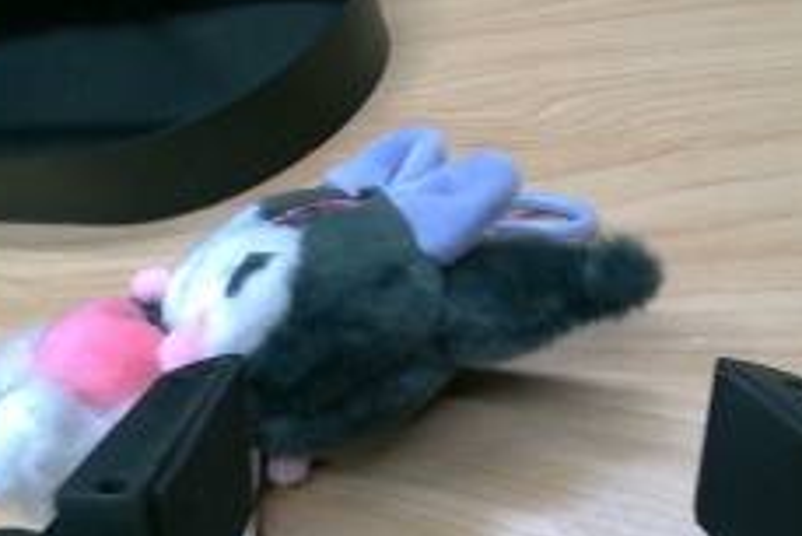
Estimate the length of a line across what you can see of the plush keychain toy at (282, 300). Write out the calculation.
True size ≈ 5.1 cm
Endpoints: (239, 215), (353, 440)
Apparent size = √((353 - 239)² + (440 - 215)²) = 252 px
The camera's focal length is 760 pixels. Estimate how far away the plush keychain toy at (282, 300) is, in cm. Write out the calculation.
Depth = focal length × true size / apparent size = 760 × 5.1 / 252 = 15.4 cm
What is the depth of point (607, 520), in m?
0.15
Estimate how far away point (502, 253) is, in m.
0.15
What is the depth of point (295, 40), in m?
0.31
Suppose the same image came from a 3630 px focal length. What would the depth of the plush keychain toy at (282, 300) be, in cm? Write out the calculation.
Depth = focal length × true size / apparent size = 3630 × 5.1 / 252 = 73.5 cm
